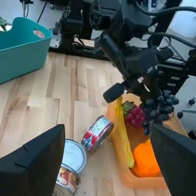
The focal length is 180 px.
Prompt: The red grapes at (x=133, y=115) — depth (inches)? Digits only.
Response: 19

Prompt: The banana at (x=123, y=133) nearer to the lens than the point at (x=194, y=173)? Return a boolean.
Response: False

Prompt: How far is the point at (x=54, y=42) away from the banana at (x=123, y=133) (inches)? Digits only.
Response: 20

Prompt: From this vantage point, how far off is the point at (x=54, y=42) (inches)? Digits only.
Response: 29

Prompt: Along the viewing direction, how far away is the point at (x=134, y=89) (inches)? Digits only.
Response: 16

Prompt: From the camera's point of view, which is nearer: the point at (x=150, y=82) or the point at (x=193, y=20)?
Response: point at (x=150, y=82)

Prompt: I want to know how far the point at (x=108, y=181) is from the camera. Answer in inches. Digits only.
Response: 15

